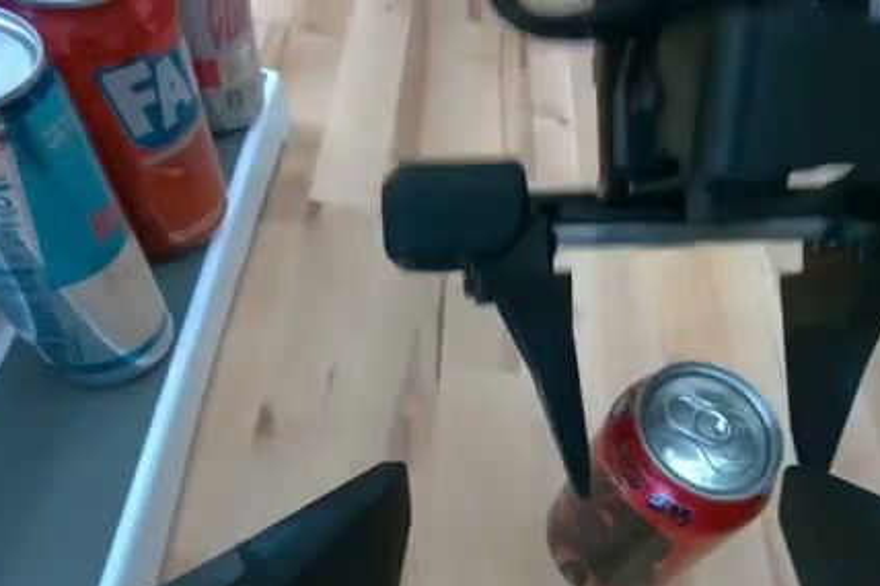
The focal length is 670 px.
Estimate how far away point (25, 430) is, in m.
0.262
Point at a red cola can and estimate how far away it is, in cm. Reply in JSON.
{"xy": [687, 441], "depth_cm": 22.4}
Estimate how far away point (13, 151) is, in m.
0.184
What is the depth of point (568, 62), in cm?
54.1
